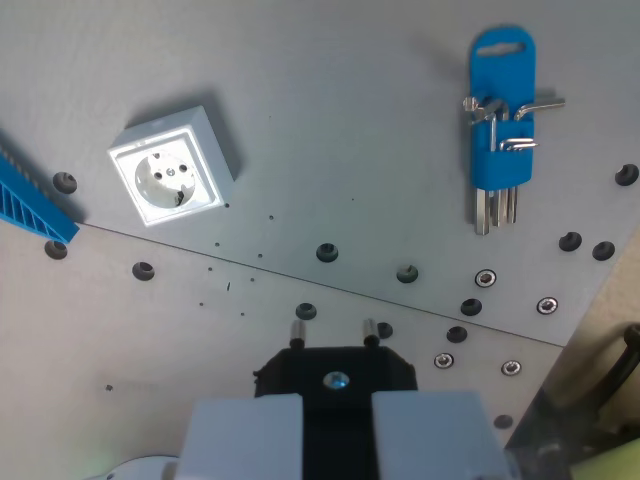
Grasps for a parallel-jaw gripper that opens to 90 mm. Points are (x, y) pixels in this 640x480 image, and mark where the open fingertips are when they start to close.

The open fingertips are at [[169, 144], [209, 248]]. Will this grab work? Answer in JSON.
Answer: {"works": false, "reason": "finger_hits_object"}

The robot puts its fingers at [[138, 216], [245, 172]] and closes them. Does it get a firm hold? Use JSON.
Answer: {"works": true}

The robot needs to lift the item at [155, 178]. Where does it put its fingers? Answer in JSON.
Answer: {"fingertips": [[117, 179], [235, 151]]}

